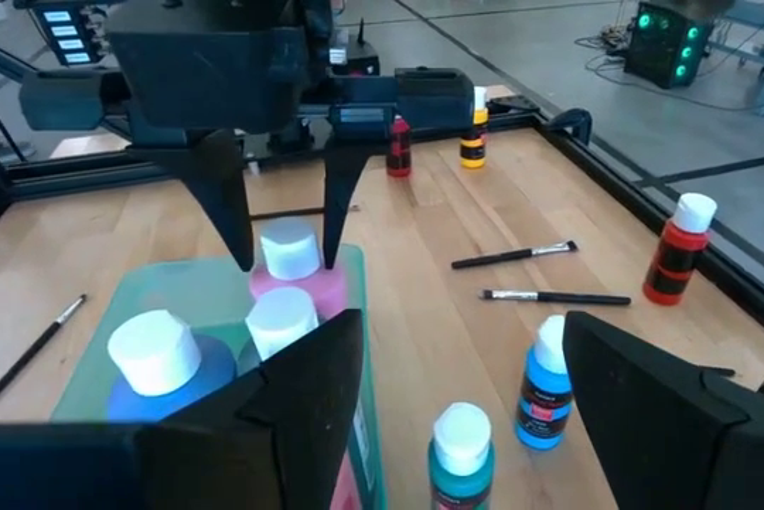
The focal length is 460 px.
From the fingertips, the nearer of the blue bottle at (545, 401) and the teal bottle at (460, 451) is the teal bottle.
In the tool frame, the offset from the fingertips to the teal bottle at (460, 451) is 5 mm to the right, 101 mm down and 65 mm forward.
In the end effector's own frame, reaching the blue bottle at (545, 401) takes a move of 61 mm to the right, 125 mm down and 129 mm forward.
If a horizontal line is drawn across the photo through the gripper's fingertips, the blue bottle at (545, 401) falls below it.
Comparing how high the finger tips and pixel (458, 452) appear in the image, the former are higher.
